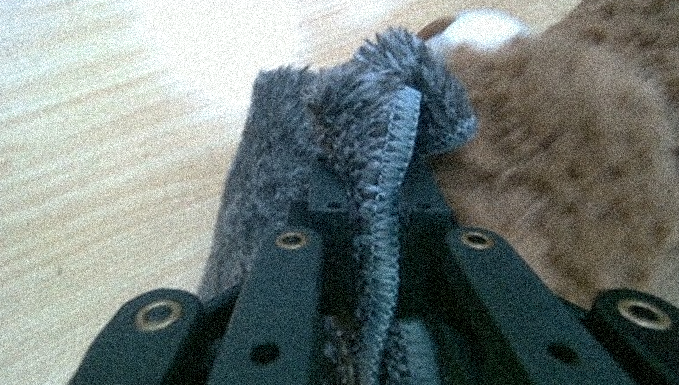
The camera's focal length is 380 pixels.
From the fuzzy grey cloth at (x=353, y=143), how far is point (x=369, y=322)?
about 4.3cm
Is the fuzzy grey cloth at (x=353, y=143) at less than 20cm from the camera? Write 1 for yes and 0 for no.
1
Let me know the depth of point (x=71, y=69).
about 28.1cm
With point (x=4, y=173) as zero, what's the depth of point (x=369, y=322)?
about -14.2cm
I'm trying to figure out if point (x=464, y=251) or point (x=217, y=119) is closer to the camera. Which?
point (x=464, y=251)
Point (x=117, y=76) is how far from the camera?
about 27.7cm
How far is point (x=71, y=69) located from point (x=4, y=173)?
about 9.6cm
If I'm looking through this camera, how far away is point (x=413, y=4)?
about 33.5cm
